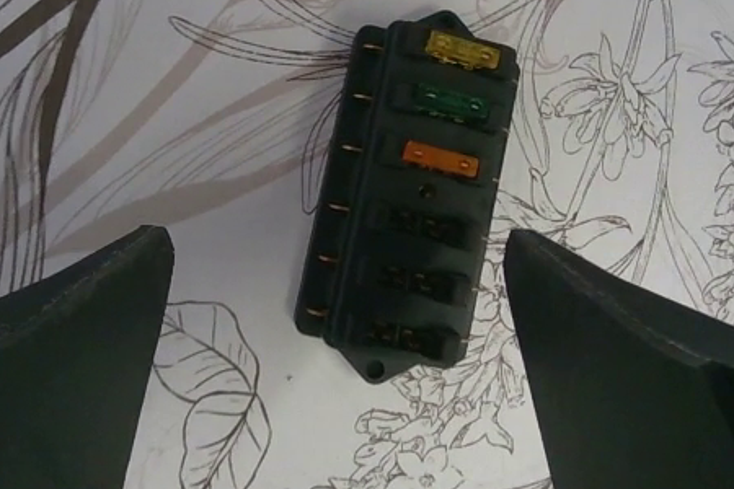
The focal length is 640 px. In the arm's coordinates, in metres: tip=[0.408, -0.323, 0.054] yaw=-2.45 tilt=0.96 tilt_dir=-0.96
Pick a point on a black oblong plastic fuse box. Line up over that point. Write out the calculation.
Black oblong plastic fuse box: at (402, 219)
Where the gripper would land: (306, 235)
Error right in the image ~ 0.024 m
Error up in the image ~ 0.004 m
Image right, in the arm's axes = (cos(yaw), sin(yaw)) = (cos(-2.45), sin(-2.45)) = (-0.770, -0.638)
Image up, in the arm's axes = (-sin(yaw), cos(yaw)) = (0.638, -0.770)
Move = error right * image right + error up * image up = 0.024 * (-0.770, -0.638) + 0.004 * (0.638, -0.770) = (-0.016, -0.018) m
Goal = tip + move = (0.408, -0.323) + (-0.016, -0.018) = (0.392, -0.341) m
Length of the move = sqrt((-0.016)**2 + (-0.018)**2) = 0.024 m
Lined up to begin with (within 0.02 m)? 0.024 >= 0.02, so no
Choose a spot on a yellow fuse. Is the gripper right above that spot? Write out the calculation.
Yellow fuse: at (446, 48)
Where the gripper would land: (306, 235)
Error right in the image ~ 0.034 m
Error up in the image ~ 0.049 m
Image right, in the arm's axes = (cos(yaw), sin(yaw)) = (cos(-2.45), sin(-2.45)) = (-0.770, -0.638)
Image up, in the arm's axes = (-sin(yaw), cos(yaw)) = (0.638, -0.770)
Move = error right * image right + error up * image up = 0.034 * (-0.770, -0.638) + 0.049 * (0.638, -0.770) = (0.005, -0.059) m
Goal = tip + move = (0.408, -0.323) + (0.005, -0.059) = (0.413, -0.382) m
Length of the move = sqrt(0.005**2 + (-0.059)**2) = 0.059 m
Lined up (within 0.02 m)? 0.059 >= 0.02, so no
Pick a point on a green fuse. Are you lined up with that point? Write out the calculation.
Green fuse: at (442, 103)
Where the gripper would land: (306, 235)
Error right in the image ~ 0.034 m
Error up in the image ~ 0.034 m
Image right, in the arm's axes = (cos(yaw), sin(yaw)) = (cos(-2.45), sin(-2.45)) = (-0.770, -0.638)
Image up, in the arm's axes = (-sin(yaw), cos(yaw)) = (0.638, -0.770)
Move = error right * image right + error up * image up = 0.034 * (-0.770, -0.638) + 0.034 * (0.638, -0.770) = (-0.004, -0.048) m
Goal = tip + move = (0.408, -0.323) + (-0.004, -0.048) = (0.404, -0.371) m
Length of the move = sqrt((-0.004)**2 + (-0.048)**2) = 0.048 m
Lined up (within 0.02 m)? 0.048 >= 0.02, so no
